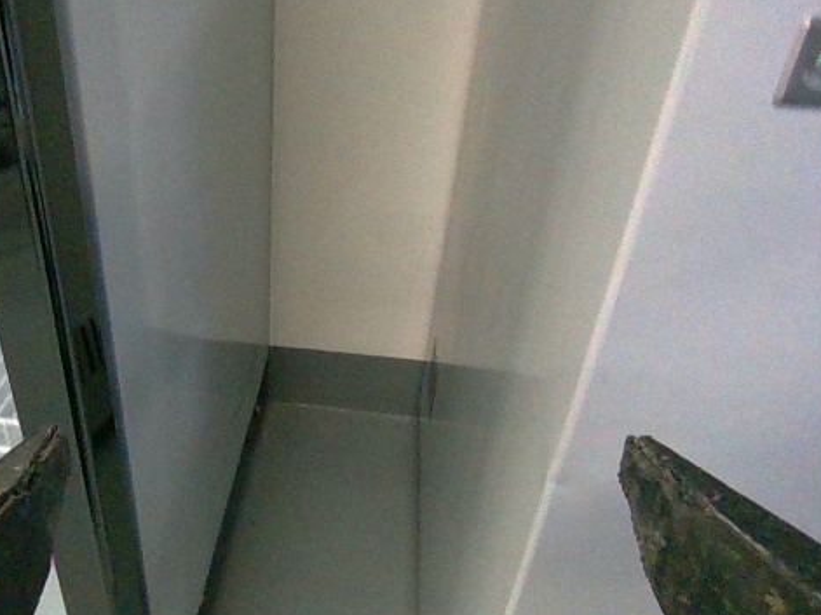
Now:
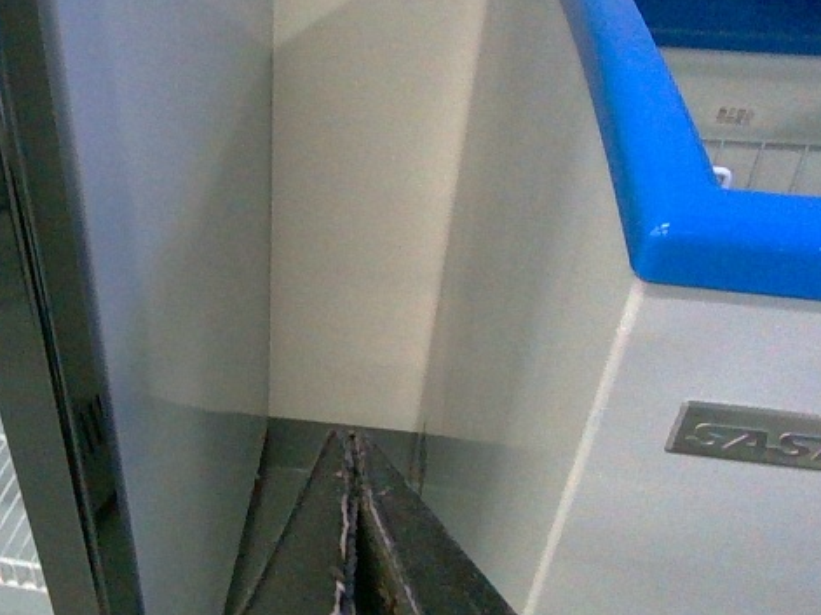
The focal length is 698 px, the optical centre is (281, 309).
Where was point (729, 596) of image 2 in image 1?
hidden
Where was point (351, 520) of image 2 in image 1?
on the gripper
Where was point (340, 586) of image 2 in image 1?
on the gripper
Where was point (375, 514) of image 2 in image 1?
on the gripper
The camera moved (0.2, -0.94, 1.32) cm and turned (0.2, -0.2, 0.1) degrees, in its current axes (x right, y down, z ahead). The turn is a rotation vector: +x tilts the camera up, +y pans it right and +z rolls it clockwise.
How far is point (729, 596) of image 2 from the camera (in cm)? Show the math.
Same point in image 1: hidden, so can't triangulate
Depth by eye ≈ 29.1 cm
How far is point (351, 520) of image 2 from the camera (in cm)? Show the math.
Same point in image 1: it moves with the camera, so can't triangulate
Depth by eye ≈ 7.9 cm
